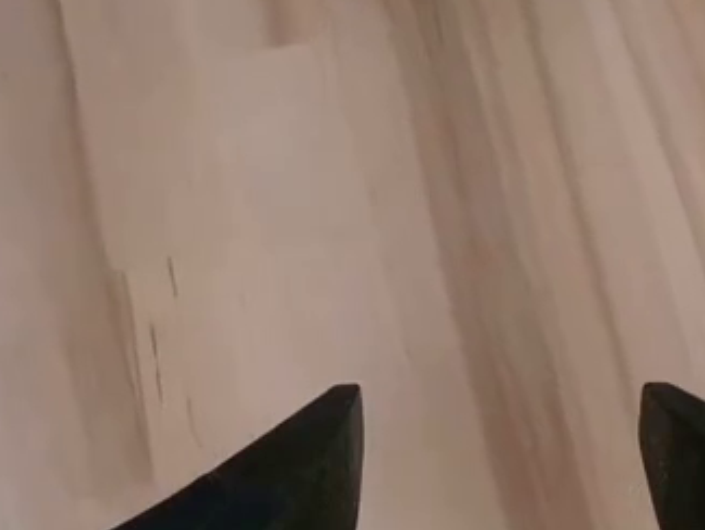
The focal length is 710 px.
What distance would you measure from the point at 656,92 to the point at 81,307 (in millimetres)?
213

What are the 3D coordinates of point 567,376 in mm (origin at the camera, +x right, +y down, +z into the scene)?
(72, 37, 228)

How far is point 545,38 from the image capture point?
9.76 inches

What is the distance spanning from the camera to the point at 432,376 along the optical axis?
0.234m

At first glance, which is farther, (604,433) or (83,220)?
(83,220)

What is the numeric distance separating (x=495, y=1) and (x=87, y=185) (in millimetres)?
158

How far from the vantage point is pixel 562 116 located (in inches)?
9.54

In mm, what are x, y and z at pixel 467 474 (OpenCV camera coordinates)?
(38, 69, 227)

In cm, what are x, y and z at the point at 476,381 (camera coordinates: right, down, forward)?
(4.2, 3.9, 23.1)

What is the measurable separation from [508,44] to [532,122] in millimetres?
30

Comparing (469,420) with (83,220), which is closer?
(469,420)

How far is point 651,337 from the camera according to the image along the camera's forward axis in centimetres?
22.6

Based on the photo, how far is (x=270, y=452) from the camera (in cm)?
8.1

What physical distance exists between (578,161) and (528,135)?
20 mm

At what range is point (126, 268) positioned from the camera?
9.98 inches

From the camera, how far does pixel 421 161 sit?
0.808 ft

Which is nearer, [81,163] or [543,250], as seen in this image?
[543,250]

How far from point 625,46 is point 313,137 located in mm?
116

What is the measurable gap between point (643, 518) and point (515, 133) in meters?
0.136

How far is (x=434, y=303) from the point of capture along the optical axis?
237 millimetres

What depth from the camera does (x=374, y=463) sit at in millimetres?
232
